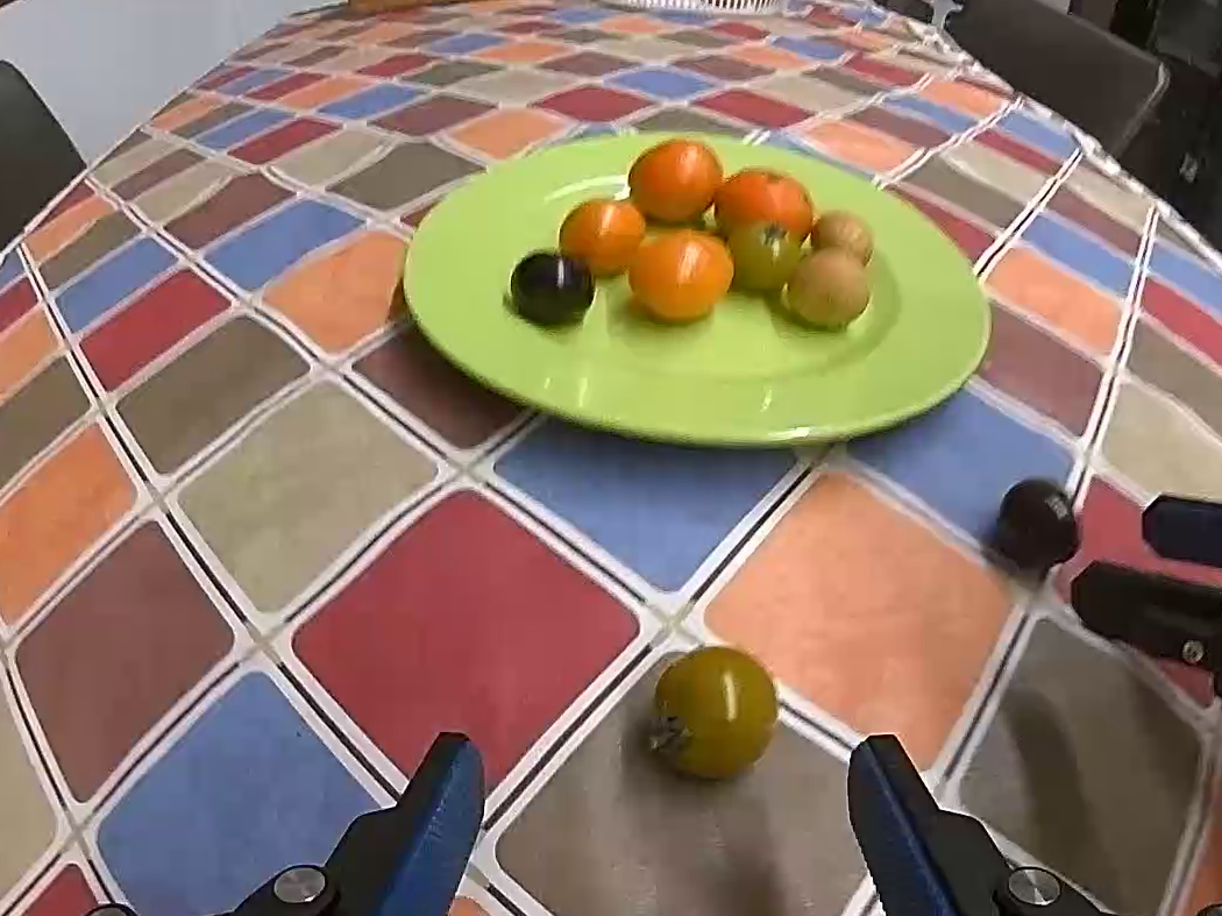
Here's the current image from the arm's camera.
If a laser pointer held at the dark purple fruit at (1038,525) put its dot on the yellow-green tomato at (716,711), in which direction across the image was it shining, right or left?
left
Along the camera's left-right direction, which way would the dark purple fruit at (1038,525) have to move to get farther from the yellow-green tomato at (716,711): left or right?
right
